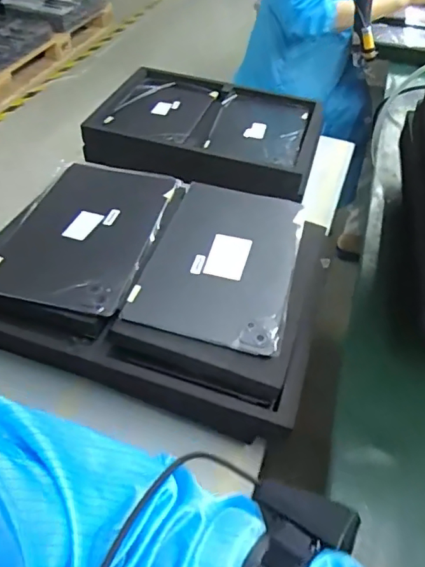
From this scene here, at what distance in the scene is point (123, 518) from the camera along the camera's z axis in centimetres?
35.1

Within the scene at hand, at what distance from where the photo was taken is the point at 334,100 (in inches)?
49.04

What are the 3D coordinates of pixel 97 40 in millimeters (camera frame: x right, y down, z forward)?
(-593, -1254, 2458)

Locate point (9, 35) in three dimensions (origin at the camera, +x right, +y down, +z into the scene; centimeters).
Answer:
(-85.6, -104.4, 201.0)

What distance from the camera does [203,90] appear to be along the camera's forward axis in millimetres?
1027

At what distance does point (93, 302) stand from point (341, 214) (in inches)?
46.70

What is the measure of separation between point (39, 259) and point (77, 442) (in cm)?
30.9

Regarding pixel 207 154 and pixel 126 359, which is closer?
pixel 126 359

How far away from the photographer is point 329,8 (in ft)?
3.30

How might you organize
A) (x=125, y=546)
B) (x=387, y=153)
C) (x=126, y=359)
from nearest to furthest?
(x=125, y=546)
(x=126, y=359)
(x=387, y=153)

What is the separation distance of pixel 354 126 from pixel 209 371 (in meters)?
1.00

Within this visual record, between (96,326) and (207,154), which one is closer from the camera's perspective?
(96,326)

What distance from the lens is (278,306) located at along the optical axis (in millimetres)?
562

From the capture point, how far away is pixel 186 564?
0.34 metres

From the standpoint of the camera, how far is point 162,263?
0.59 m

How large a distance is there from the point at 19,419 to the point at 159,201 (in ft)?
1.27

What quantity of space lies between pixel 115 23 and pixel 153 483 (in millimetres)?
2657

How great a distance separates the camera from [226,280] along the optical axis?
585mm

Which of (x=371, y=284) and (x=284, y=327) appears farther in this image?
(x=371, y=284)

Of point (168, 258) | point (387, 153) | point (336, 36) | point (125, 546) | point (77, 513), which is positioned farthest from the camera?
point (336, 36)

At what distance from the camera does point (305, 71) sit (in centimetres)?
118.6

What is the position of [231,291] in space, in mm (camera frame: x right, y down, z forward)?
(22, 8, 573)

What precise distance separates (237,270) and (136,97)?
58.2cm
